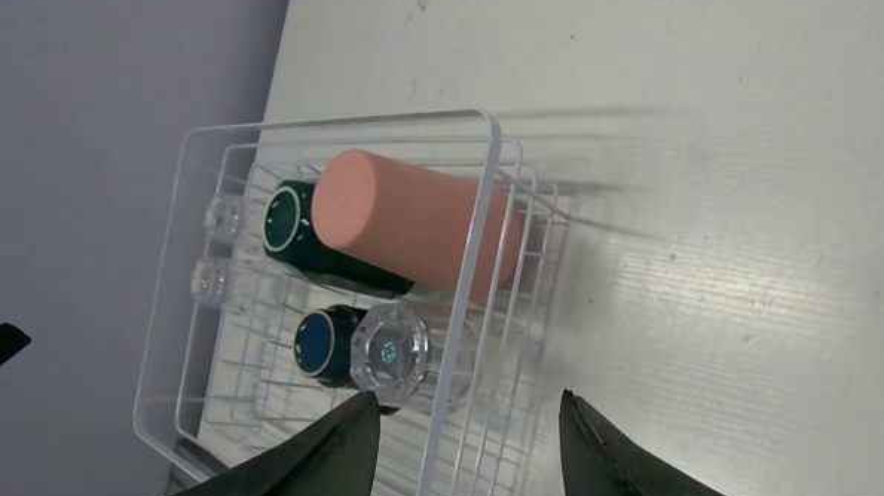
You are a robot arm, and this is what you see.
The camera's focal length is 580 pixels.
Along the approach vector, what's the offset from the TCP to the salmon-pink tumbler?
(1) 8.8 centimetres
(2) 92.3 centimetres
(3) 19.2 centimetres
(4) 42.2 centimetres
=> (3) 19.2 centimetres
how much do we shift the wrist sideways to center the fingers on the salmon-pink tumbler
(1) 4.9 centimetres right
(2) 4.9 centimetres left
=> (2) 4.9 centimetres left
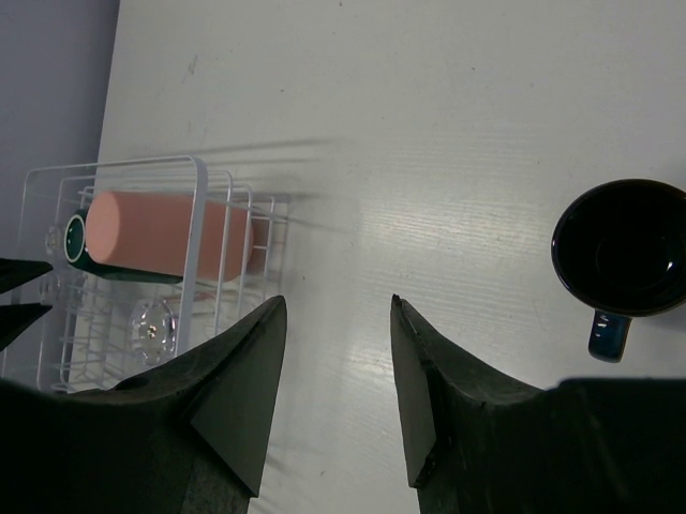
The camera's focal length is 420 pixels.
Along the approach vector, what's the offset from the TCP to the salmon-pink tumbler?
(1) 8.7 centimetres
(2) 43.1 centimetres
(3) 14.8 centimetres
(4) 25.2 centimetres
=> (3) 14.8 centimetres
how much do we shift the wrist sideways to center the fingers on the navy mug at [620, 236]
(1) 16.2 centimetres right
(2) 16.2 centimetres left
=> (1) 16.2 centimetres right
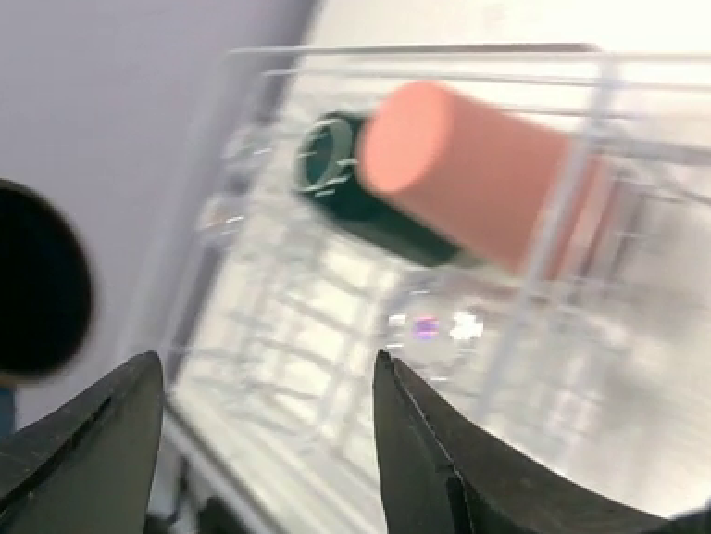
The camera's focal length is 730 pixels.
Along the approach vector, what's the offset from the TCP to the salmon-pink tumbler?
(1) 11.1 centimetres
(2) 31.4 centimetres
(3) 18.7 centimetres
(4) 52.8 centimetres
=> (3) 18.7 centimetres
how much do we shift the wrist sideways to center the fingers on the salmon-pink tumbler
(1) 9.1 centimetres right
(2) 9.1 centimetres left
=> (1) 9.1 centimetres right
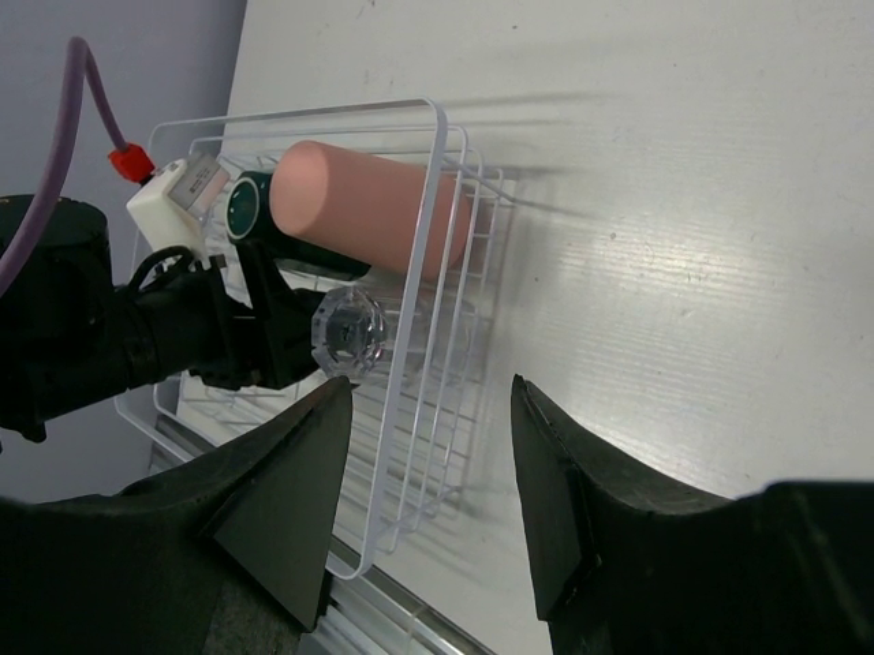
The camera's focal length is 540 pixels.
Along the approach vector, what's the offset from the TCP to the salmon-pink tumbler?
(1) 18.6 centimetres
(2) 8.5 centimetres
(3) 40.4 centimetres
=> (1) 18.6 centimetres
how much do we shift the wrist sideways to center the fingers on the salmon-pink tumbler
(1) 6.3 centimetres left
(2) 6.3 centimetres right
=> (1) 6.3 centimetres left
